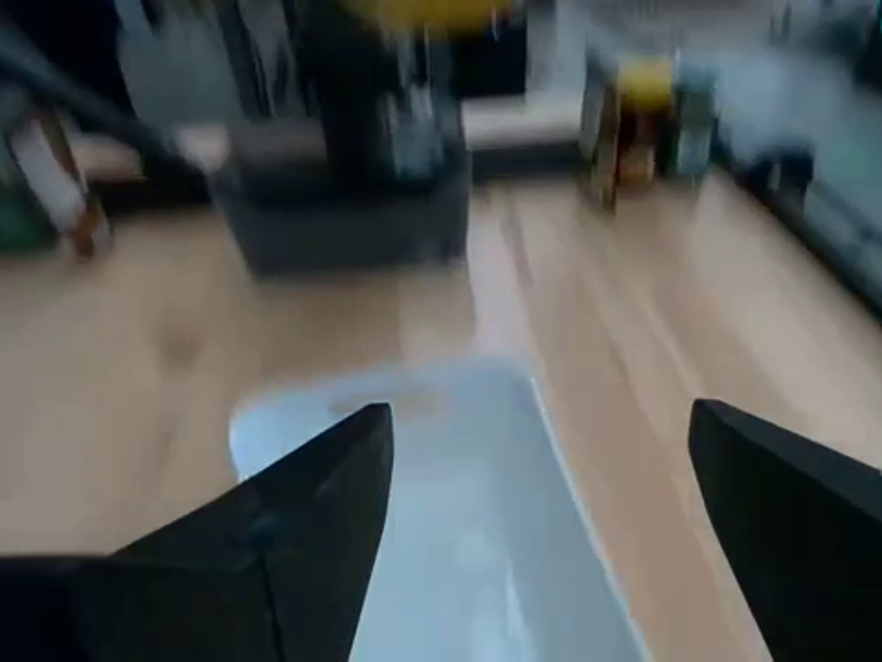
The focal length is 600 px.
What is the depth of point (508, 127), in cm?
69.1
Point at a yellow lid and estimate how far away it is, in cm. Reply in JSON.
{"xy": [644, 74], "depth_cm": 50.6}
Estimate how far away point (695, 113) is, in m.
0.53
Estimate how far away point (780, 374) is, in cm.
38.8
